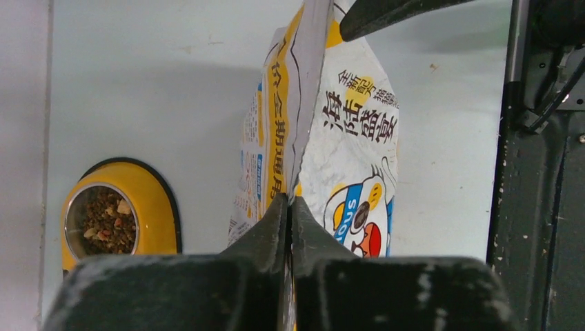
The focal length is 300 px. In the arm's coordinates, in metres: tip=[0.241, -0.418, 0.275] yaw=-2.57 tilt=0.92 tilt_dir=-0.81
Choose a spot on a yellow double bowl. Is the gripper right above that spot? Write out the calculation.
Yellow double bowl: pixel (123, 175)
Spot straight below the gripper: (338, 181)
Offset right in the picture ≈ -0.326 m
Offset up in the picture ≈ 0.007 m
Picture right, in the arm's axes = (cos(yaw), sin(yaw)) = (cos(-2.57), sin(-2.57)) = (-0.841, -0.541)
Picture up, in the arm's axes = (-sin(yaw), cos(yaw)) = (0.541, -0.841)
Move = offset right · picture right + offset up · picture up = -0.326 · (-0.841, -0.541) + 0.007 · (0.541, -0.841) = (0.278, 0.170) m
New position = tip + move = (0.241, -0.418) + (0.278, 0.170) = (0.519, -0.248) m
Length of the move = √(0.278² + 0.170²) = 0.326 m
Lined up (within 0.02 m)? 0.326 ≥ 0.02, so no
